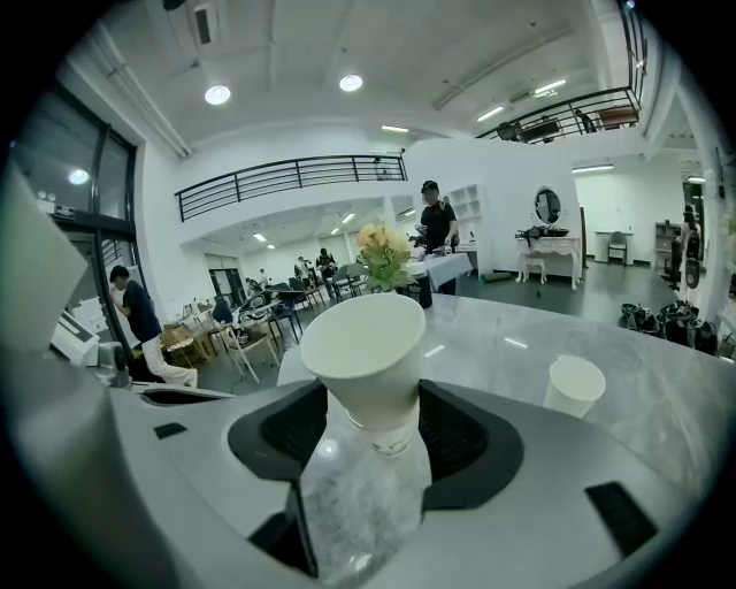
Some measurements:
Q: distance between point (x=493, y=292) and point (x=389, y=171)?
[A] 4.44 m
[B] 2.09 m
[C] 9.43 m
A

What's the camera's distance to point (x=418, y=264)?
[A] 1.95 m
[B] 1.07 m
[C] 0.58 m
C

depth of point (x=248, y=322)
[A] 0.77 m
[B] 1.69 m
B

